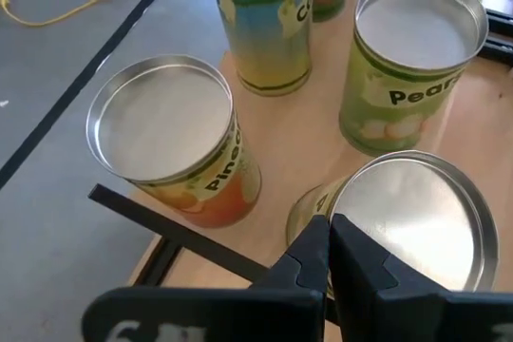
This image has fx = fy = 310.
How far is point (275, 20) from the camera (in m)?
0.193
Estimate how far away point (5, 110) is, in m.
1.463
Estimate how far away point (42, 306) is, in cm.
112.6
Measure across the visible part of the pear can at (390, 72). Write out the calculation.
True span ≈ 5.9 cm
Opposite edges: (348, 65), (455, 83)
Span in the image = √((455 - 348)² + (83 - 65)²) = 109 px
